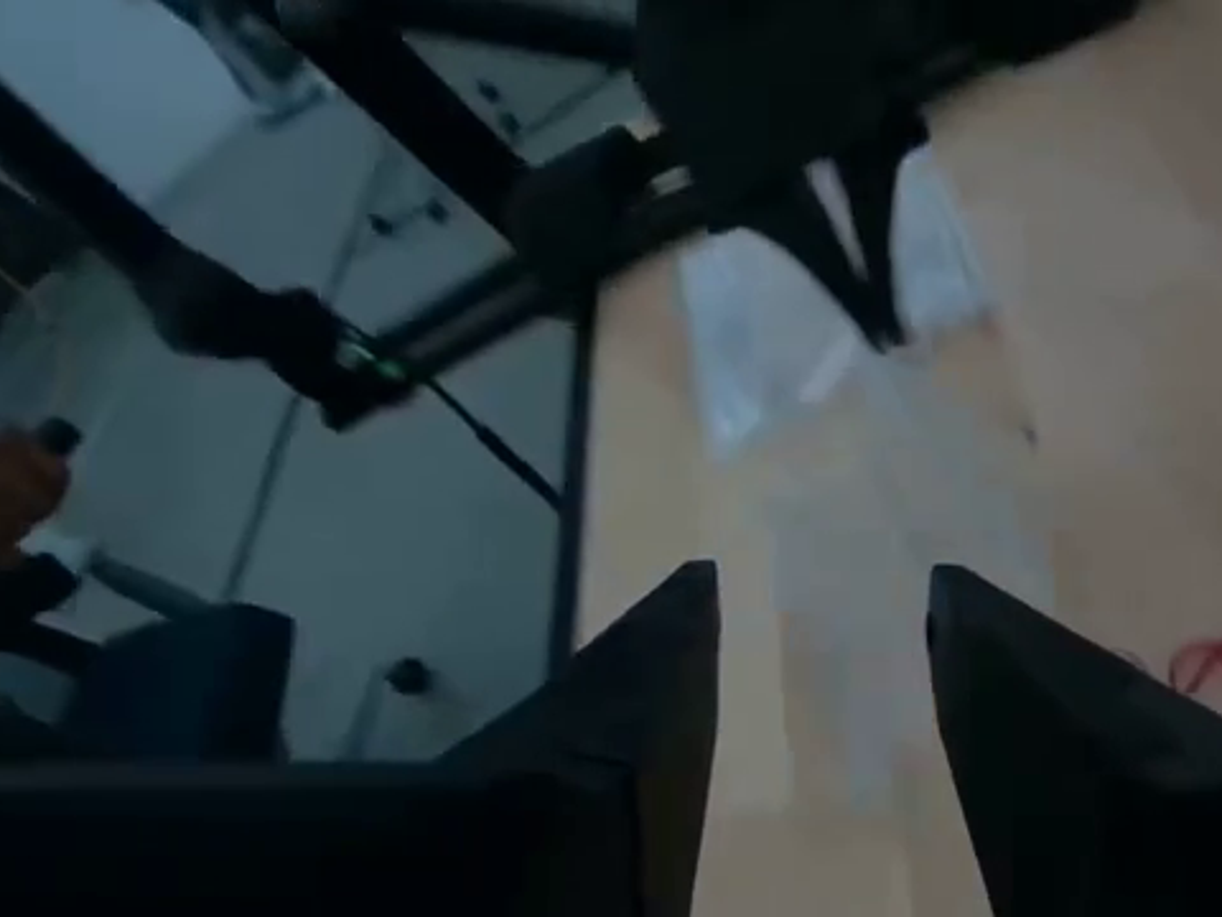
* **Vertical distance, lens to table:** 293 mm.
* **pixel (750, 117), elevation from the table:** 179 mm.
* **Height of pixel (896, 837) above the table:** 0 mm.
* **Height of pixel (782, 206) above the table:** 151 mm.
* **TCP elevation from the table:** 203 mm.
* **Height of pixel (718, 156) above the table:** 175 mm.
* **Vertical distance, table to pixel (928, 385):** 0 mm.
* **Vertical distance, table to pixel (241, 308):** 129 mm.
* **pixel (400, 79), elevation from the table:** 179 mm.
